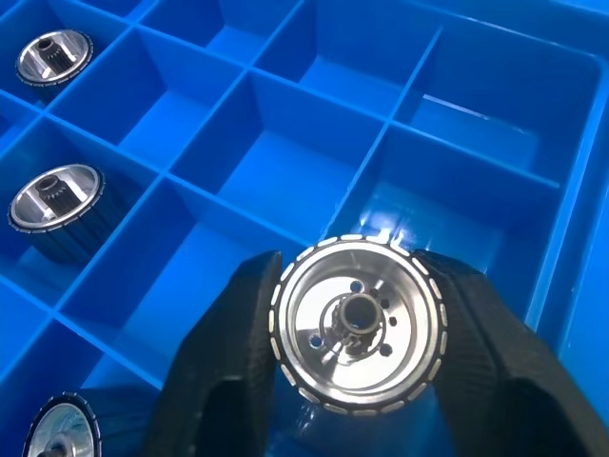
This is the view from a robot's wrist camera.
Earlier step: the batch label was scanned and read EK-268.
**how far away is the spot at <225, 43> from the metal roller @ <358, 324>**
roughly 16.4 centimetres

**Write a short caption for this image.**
Shiny cylindrical parts and a blue compartment tray

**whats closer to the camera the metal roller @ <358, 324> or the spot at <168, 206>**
the metal roller @ <358, 324>

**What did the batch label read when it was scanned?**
The batch label read EK-268.

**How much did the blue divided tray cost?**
The photo can't show what the tray cost, so I can't tell.

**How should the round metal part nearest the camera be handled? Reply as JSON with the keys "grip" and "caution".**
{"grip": "hold it by its outer sides with even, gentle pressure", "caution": "avoid scratching the shiny face or knocking the center post"}

